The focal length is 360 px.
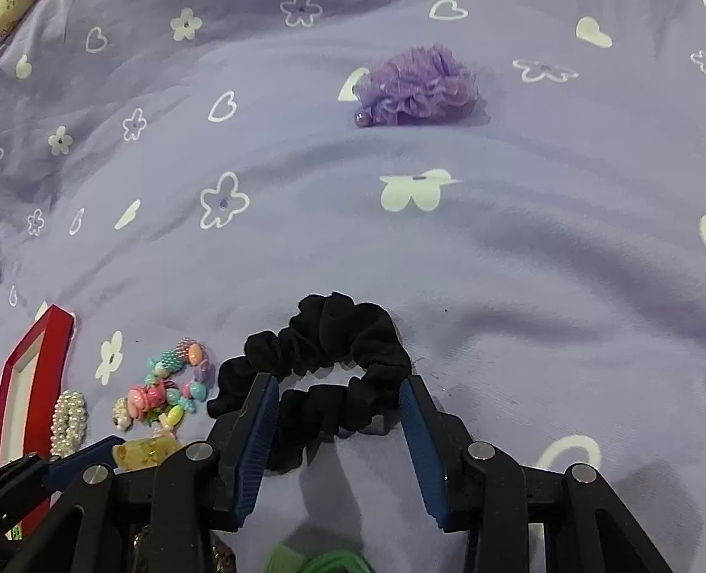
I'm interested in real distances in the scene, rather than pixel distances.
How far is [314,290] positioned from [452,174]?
0.274ft

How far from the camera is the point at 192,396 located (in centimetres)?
16.7

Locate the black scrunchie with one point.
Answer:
[327, 357]

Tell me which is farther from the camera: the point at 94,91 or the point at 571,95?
the point at 94,91

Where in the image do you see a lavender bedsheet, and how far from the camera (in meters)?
(562,299), 0.118 meters

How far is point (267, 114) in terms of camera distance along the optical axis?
0.279m

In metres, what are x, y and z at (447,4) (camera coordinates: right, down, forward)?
(0.097, -0.274, 0.263)

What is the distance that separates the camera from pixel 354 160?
19.9 cm

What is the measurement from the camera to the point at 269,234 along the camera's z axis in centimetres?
20.2

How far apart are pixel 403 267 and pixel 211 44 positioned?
36.9 cm

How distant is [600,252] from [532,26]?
0.881ft

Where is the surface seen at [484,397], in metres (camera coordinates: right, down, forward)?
(0.047, 0.039, 0.117)

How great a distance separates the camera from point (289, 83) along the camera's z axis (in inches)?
11.20

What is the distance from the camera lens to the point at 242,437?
0.084 m

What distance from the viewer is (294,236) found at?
192mm

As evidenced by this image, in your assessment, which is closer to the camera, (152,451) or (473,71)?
(152,451)

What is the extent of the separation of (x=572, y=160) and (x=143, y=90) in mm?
455

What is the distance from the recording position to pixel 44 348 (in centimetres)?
24.7

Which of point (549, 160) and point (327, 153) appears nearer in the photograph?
point (549, 160)
